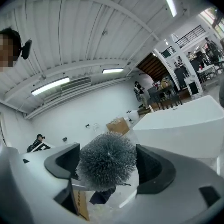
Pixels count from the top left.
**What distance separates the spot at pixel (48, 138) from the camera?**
6.4 feet, roughly.

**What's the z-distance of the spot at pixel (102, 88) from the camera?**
Roughly 10.9 feet.

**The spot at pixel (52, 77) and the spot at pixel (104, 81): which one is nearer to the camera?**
The spot at pixel (52, 77).

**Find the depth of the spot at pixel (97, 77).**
About 9.2 feet from the camera.

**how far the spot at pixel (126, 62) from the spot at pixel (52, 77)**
About 9.3 feet, straight-line.

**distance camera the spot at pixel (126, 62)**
Close to 8.1 feet.

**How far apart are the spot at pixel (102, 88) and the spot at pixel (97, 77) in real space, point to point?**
About 2.1 feet.

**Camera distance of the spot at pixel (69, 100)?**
Roughly 8.4 feet from the viewpoint.

